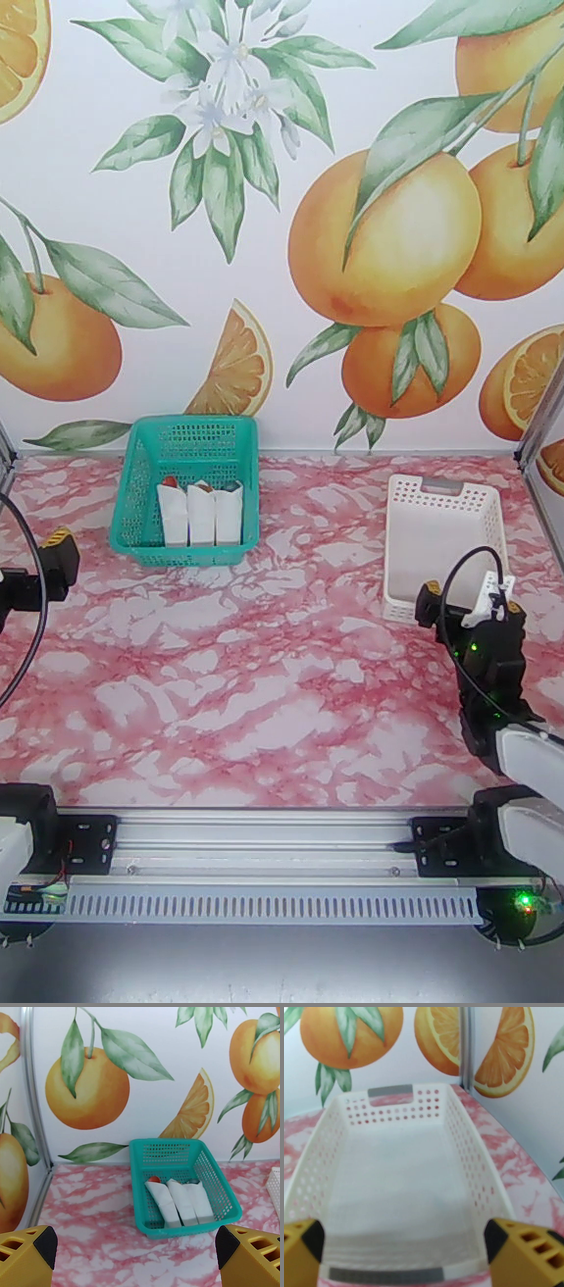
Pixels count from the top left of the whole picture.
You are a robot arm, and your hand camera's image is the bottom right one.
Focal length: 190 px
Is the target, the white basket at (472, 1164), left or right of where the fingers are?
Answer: Right.
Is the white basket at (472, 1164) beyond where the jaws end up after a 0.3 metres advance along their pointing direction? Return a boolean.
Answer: False
